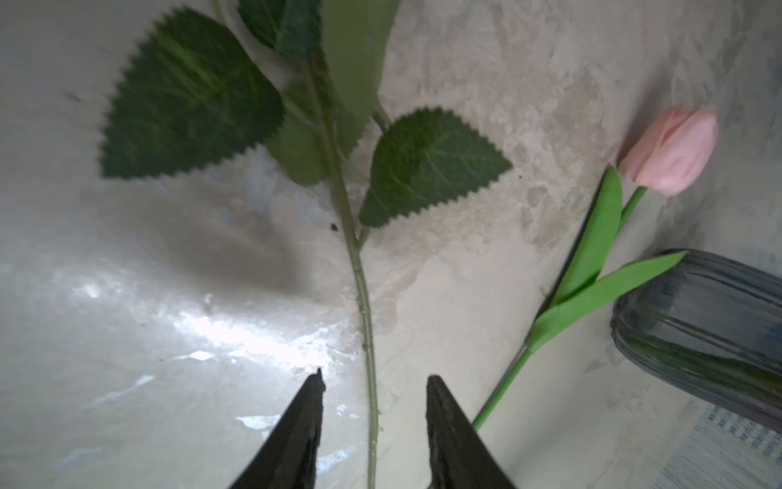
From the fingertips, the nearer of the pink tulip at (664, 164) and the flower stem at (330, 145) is the flower stem.
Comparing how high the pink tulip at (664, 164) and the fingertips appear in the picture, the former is higher.
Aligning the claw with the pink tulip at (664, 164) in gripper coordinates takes 155 mm right and 54 mm up.
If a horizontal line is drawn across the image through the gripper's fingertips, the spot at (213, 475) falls below it.
